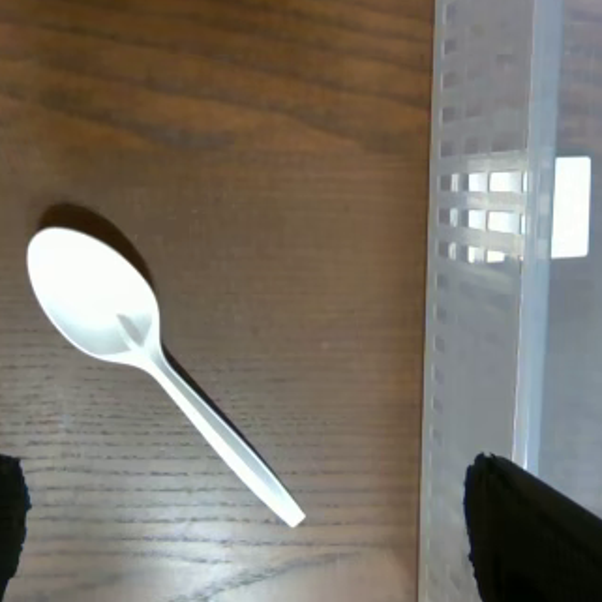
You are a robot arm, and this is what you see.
<question>In which lateral direction, left or right, does the spoon at 94,293 sit relative to the gripper? Format: JSON</question>
<answer>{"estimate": "left"}</answer>
<question>What's the approach distance from the fingertips to the spoon at 94,293? Report lengths in metres. Format: JSON</question>
<answer>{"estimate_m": 0.139}</answer>
